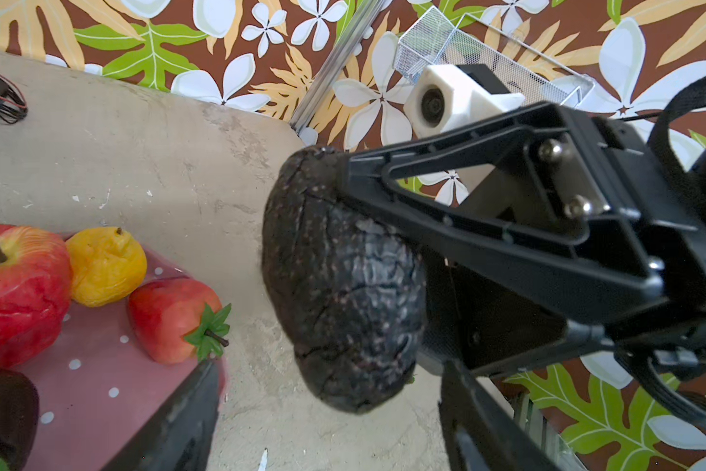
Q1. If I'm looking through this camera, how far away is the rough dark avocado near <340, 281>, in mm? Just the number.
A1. 86

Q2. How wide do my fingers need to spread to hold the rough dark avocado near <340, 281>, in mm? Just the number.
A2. 46

